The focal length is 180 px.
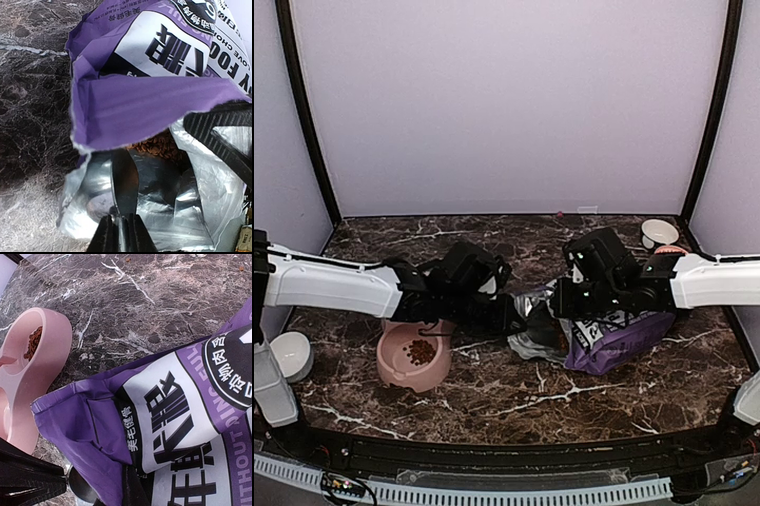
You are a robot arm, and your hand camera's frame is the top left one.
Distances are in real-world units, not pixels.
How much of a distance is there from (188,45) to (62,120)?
0.133m

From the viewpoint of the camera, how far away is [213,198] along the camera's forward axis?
0.136 meters

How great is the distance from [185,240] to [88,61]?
0.163 m

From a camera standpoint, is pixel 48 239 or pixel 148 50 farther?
pixel 48 239

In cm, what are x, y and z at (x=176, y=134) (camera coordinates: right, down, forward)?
(3.4, 0.5, 11.7)

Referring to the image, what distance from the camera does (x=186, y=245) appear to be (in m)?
0.131

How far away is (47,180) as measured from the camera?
15.7 centimetres

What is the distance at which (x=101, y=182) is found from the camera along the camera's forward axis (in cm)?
9.7

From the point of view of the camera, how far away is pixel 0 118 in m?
0.134

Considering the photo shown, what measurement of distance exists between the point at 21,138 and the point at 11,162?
0.024 meters

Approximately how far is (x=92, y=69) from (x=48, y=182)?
122 millimetres

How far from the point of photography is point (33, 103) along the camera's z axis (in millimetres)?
156

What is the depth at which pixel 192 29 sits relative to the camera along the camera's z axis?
0.110 metres

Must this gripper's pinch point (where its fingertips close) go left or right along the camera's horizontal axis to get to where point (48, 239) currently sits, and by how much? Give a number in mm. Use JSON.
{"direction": "left", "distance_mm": 76}

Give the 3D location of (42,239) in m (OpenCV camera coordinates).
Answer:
(-0.083, 0.115, 0.143)

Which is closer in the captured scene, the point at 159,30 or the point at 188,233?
the point at 159,30

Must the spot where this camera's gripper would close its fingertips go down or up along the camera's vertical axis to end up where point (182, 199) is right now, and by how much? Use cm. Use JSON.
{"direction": "down", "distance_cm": 2.1}

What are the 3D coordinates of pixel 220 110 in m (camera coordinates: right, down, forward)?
(0.051, -0.008, 0.088)

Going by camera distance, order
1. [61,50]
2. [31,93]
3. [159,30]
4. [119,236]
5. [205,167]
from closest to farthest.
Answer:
[119,236] < [159,30] < [205,167] < [31,93] < [61,50]

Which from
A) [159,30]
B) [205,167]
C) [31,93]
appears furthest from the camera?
[31,93]

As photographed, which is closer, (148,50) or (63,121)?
(148,50)

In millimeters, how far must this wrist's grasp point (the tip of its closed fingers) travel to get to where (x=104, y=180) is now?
26

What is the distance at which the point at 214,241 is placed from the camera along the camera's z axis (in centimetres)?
13.4

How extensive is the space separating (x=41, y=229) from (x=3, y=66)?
164mm

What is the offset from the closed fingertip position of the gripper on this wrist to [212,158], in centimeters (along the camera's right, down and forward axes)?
(6.7, -3.0, 3.1)

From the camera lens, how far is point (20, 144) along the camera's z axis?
14.4 centimetres

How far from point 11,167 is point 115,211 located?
0.355ft
